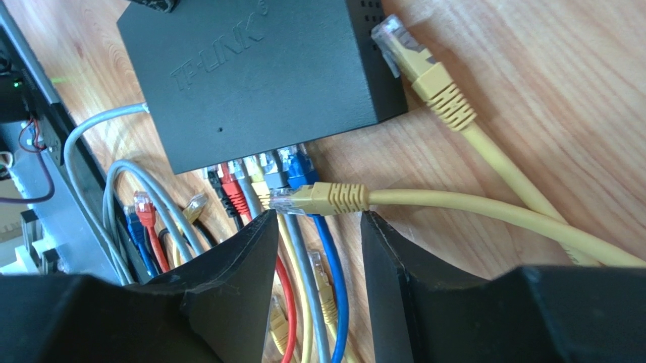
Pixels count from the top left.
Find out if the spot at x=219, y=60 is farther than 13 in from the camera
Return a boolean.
False
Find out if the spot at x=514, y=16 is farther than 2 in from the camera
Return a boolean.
True
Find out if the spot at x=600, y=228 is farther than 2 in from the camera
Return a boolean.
True
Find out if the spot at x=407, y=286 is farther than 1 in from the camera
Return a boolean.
True
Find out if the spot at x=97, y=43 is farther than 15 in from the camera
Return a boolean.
False
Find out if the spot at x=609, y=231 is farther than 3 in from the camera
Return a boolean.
True
